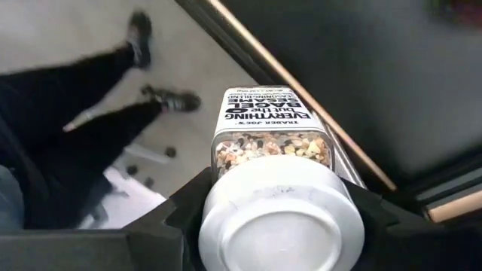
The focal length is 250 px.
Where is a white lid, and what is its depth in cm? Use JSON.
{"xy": [283, 224], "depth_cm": 6.6}
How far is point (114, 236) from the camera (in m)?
0.04
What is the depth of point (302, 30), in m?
0.20
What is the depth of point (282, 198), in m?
0.06
